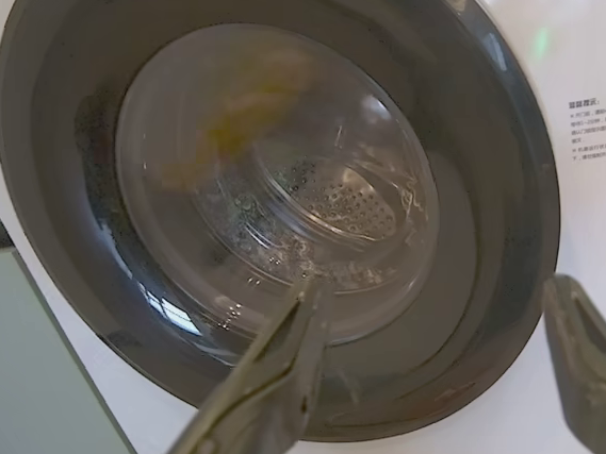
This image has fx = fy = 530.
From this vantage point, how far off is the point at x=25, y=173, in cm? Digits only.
51.6
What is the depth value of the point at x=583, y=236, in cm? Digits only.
39.7
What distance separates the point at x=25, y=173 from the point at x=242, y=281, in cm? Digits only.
20.9
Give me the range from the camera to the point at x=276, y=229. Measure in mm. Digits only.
525
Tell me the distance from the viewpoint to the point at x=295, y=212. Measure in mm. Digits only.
509
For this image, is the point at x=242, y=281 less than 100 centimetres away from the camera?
yep
